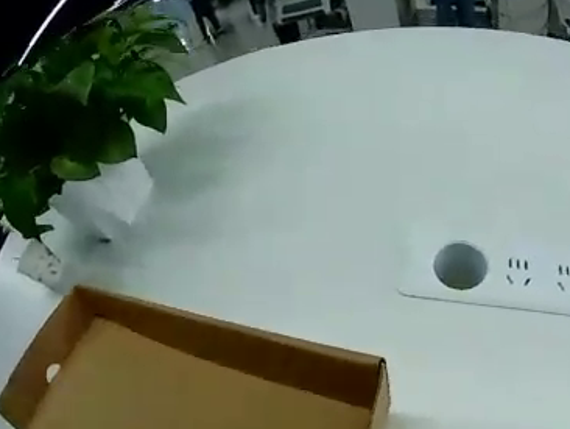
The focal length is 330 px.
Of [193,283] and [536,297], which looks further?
[193,283]

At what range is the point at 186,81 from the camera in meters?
0.882

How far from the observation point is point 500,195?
0.808 ft

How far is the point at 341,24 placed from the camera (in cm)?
260.5

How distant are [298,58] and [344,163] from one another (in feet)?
1.343

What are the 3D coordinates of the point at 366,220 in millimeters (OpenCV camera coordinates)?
(71, 5, 282)

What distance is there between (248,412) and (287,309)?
0.106m

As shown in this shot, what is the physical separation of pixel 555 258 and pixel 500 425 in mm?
138

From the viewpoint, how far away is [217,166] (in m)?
0.448

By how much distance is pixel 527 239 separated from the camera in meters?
0.209

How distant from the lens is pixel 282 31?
2.947 m

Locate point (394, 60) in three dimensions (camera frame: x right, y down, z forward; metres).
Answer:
(0.165, -0.272, 0.496)

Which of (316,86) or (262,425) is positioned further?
(316,86)

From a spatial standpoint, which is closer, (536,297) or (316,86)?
(536,297)

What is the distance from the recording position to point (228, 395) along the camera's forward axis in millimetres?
169

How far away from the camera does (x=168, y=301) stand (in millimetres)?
319

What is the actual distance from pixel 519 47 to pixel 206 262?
2.027 feet
